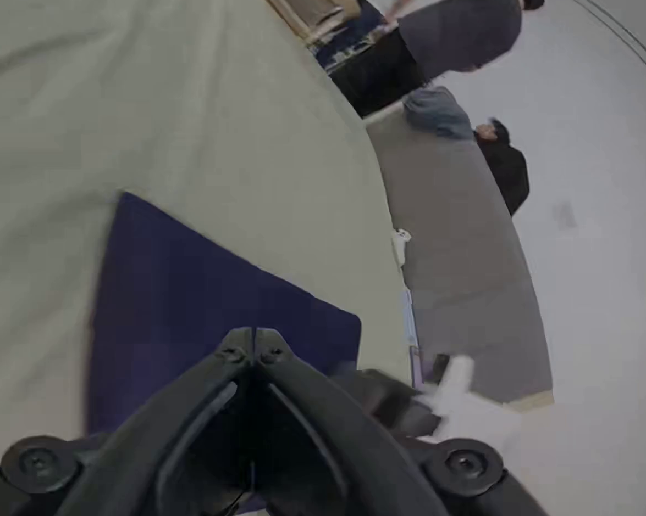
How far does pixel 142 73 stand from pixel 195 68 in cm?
10.0

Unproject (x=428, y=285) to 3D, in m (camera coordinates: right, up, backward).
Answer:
(0.326, -0.090, -0.946)

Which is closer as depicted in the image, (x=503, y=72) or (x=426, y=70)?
(x=426, y=70)

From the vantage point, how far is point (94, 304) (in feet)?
0.530

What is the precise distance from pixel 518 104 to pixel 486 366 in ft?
7.859

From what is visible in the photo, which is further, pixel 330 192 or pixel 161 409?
pixel 330 192

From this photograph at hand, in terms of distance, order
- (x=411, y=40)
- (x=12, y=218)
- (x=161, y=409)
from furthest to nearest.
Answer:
(x=411, y=40)
(x=12, y=218)
(x=161, y=409)

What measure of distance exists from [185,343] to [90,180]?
0.143 m

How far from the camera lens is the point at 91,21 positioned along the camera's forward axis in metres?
0.181

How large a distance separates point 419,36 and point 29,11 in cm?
168.1

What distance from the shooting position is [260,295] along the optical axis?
0.317 metres

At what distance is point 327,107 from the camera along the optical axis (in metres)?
0.803

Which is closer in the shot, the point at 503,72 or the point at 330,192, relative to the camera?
the point at 330,192

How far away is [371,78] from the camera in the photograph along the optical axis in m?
1.448

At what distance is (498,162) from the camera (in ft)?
5.123

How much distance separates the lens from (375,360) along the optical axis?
0.586 metres

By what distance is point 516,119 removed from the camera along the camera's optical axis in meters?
2.145

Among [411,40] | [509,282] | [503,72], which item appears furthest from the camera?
[503,72]

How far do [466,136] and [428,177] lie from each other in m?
0.209

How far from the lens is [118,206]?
194 mm

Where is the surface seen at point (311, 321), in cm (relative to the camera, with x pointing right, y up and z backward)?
(-1.3, -8.2, -39.8)

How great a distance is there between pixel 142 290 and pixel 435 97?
3.860 feet

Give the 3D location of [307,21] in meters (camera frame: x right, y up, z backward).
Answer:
(-0.024, 1.038, -1.118)
